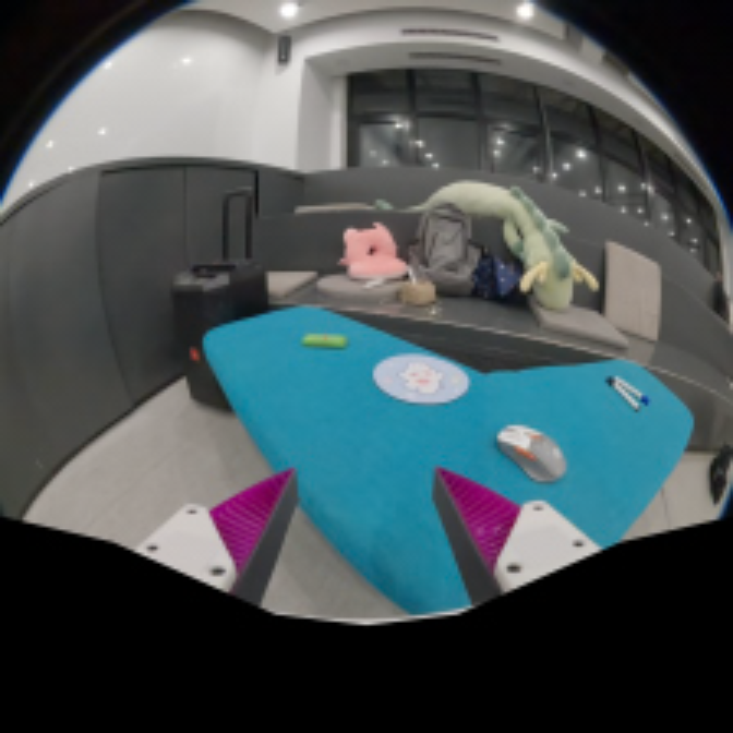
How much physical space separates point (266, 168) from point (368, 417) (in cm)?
177.2

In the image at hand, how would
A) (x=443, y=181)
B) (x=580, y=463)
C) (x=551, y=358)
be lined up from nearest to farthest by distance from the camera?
(x=580, y=463), (x=551, y=358), (x=443, y=181)

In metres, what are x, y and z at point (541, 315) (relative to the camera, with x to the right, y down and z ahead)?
(0.687, -0.196, 0.965)

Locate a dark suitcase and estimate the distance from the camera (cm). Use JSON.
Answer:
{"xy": [207, 322], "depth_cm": 86.9}

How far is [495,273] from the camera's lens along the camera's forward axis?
1167 millimetres

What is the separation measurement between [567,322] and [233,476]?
1.349m

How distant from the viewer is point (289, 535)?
2.260 feet

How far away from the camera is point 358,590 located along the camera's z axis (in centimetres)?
54.8

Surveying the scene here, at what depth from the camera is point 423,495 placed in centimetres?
33.2

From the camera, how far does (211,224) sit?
1.216 meters

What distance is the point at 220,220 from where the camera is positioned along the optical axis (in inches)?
50.12

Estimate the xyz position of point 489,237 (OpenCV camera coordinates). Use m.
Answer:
(0.608, -0.638, 1.231)

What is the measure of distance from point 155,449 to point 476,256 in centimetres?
162.6

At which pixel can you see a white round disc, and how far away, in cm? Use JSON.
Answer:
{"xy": [420, 381], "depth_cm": 58.1}

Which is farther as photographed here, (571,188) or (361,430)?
(571,188)

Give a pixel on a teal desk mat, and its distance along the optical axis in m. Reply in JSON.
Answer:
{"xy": [361, 443], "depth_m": 0.421}

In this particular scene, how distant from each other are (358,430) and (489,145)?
3044 mm

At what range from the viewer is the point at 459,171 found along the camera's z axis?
5.077 ft

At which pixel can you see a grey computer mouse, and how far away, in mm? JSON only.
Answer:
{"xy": [531, 449], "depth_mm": 347}

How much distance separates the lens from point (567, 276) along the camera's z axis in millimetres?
904

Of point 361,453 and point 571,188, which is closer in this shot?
point 361,453
